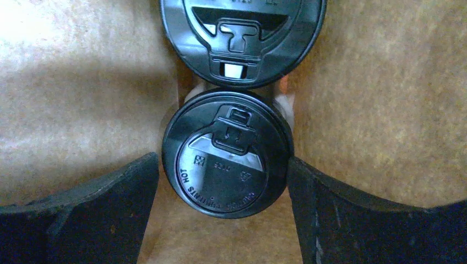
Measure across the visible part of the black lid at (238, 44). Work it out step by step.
True size ≈ 7.7 cm
Edge pixels: (172, 44), (312, 44)
Apparent size = 312 − 172 = 140 px
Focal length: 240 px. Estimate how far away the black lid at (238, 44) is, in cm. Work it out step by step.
Depth = focal length × true size / apparent size = 240 × 7.7 / 140 = 13.2 cm
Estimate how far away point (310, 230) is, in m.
0.100
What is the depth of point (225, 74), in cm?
13.6
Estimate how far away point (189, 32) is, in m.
0.132
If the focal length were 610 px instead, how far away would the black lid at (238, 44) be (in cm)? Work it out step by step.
Depth = focal length × true size / apparent size = 610 × 7.7 / 140 = 33.5 cm
